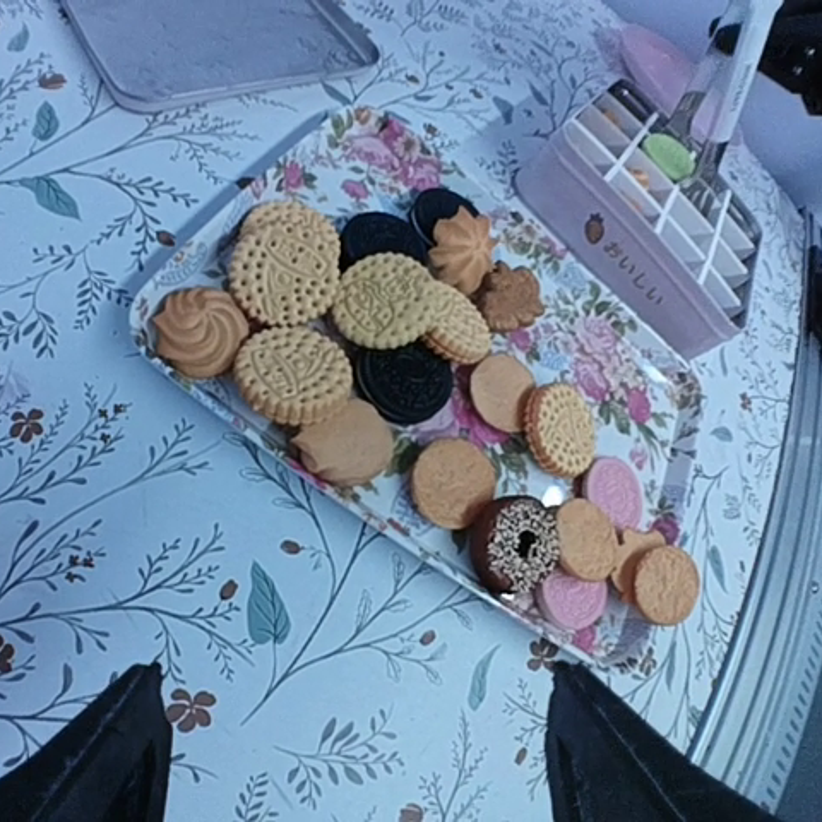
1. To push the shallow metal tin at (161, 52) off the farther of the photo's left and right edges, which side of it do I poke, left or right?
left
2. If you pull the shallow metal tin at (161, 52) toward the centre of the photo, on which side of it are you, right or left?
right
